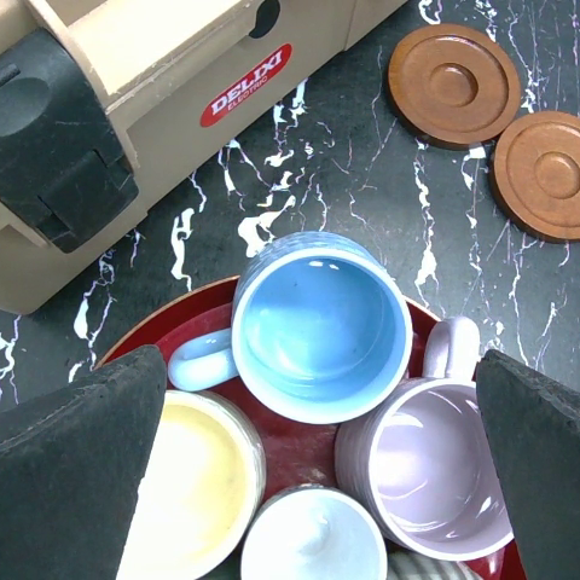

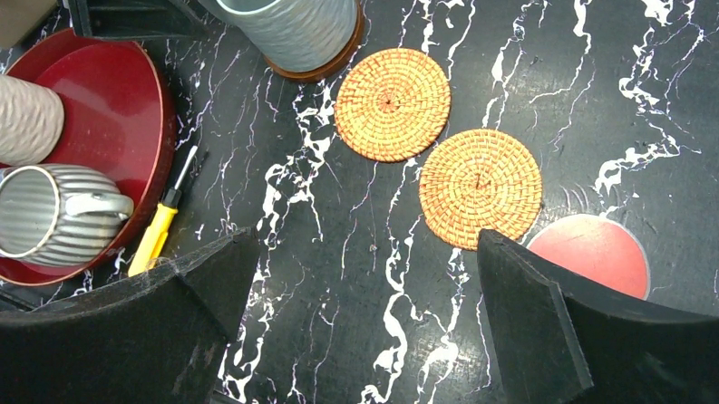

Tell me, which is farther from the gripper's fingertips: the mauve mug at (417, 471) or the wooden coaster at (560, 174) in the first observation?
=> The wooden coaster
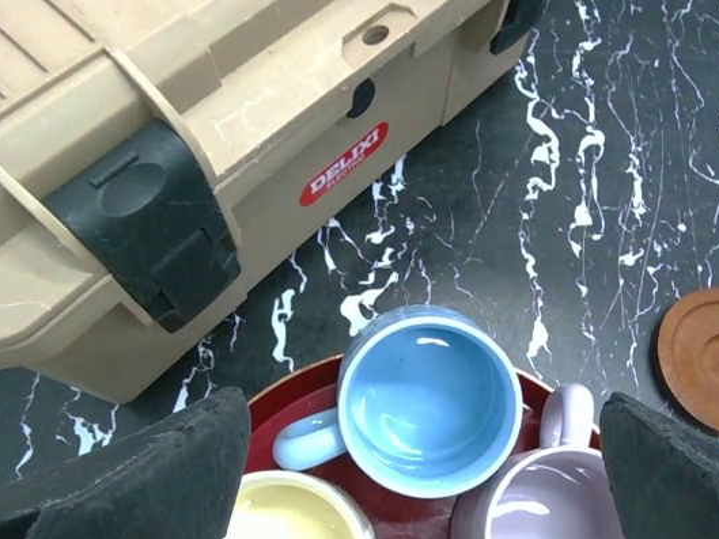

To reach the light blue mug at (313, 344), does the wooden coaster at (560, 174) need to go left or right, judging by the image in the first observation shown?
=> Left
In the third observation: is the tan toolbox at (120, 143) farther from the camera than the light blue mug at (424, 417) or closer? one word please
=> Closer
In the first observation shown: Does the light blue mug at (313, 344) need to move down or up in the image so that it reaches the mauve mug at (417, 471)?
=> Down
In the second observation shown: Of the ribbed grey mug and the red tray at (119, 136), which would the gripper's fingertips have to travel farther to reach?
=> The red tray
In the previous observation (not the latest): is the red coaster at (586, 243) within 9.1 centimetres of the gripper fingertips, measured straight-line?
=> No
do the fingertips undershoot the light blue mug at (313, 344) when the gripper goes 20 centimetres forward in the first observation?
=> No
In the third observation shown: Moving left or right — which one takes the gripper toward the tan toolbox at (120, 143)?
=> Left
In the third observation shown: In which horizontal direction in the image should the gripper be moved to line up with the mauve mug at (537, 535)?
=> Right
